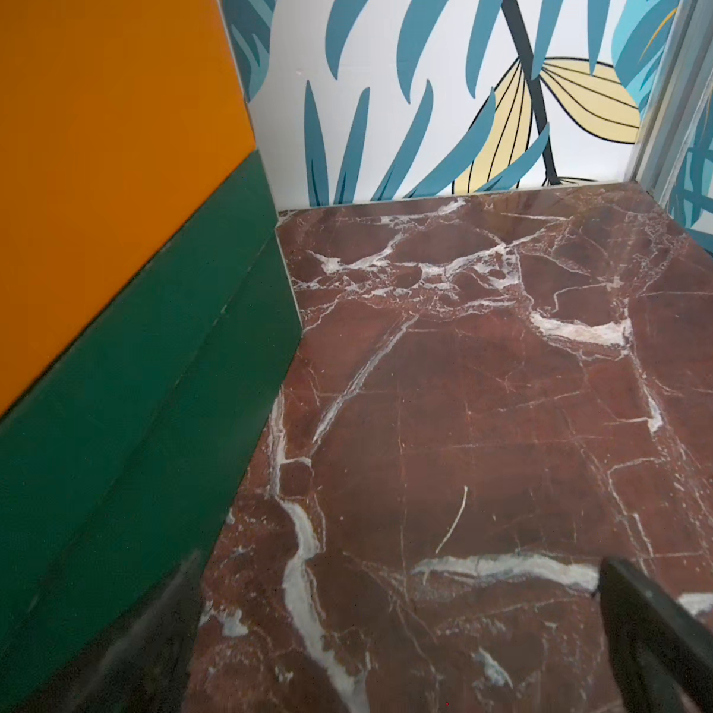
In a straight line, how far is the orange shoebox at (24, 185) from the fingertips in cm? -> 12.5 cm
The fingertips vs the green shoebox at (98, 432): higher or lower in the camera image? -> lower
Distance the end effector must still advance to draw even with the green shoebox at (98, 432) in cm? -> 3.4 cm
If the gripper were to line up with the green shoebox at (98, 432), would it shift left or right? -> left
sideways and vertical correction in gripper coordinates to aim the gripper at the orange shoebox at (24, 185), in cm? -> left: 9.0 cm / up: 7.8 cm
